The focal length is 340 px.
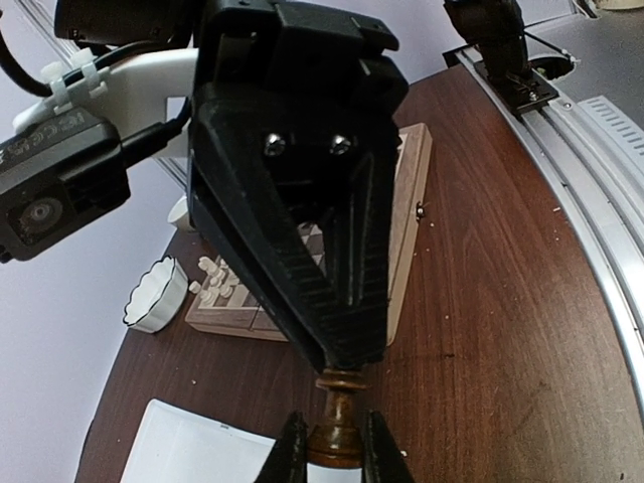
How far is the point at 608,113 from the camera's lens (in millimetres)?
262

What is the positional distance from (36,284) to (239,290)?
435 mm

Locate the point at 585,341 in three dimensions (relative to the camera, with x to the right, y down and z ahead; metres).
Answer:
(0.165, 0.059, 0.172)

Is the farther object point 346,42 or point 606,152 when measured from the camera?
point 606,152

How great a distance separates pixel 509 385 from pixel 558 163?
0.22 meters

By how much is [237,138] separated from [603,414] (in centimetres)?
23.0

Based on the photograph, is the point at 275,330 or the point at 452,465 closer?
the point at 452,465

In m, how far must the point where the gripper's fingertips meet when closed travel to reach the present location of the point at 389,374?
0.16

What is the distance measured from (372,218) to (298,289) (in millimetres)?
32

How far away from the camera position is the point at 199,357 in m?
0.38

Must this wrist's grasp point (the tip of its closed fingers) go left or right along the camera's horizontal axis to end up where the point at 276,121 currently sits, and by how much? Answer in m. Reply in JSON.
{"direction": "left", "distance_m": 0.017}

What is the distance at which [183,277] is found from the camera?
510 millimetres

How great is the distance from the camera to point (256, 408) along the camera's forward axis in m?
0.29

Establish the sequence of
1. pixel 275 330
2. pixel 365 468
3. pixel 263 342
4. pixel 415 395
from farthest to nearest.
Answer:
pixel 263 342
pixel 275 330
pixel 415 395
pixel 365 468

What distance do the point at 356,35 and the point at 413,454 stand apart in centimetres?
22.9

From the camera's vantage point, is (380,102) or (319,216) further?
(319,216)

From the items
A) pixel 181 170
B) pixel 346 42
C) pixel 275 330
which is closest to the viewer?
pixel 346 42

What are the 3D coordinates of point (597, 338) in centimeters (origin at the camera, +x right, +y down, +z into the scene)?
(17.2, 5.6, 16.8)

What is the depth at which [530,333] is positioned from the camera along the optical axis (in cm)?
20.0

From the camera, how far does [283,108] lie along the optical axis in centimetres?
9.3

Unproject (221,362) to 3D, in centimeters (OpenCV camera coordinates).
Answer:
(-12.4, 12.5, 35.5)

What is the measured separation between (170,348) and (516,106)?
56.0 cm

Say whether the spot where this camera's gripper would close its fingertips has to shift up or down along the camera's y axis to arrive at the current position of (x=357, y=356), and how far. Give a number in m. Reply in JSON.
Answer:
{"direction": "up", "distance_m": 0.025}

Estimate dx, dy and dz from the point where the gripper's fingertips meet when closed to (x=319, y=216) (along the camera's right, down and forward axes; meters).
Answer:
(-0.006, -0.066, 0.033)

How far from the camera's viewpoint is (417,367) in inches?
9.20

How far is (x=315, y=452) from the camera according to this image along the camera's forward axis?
0.07m

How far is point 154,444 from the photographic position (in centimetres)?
28.8
